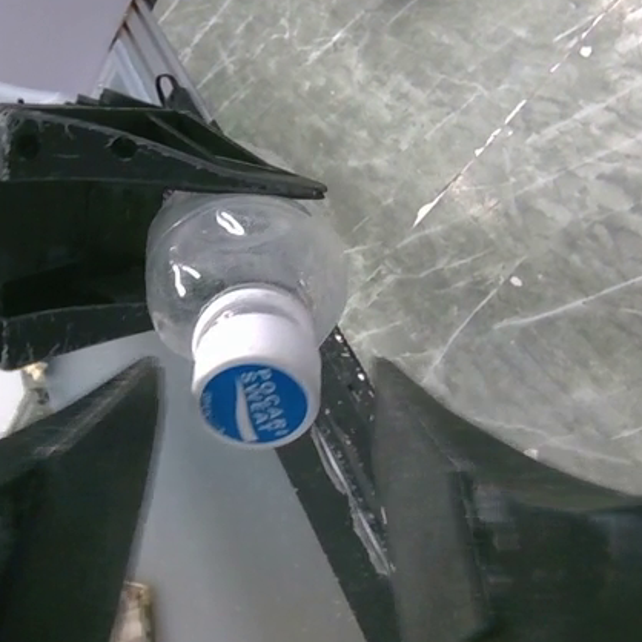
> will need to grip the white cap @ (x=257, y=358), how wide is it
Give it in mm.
About 29 mm.
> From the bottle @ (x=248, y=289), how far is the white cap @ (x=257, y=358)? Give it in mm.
Straight line: 27 mm.
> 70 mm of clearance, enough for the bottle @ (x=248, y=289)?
Yep.
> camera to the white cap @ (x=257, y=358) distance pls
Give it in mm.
About 133 mm from the camera.
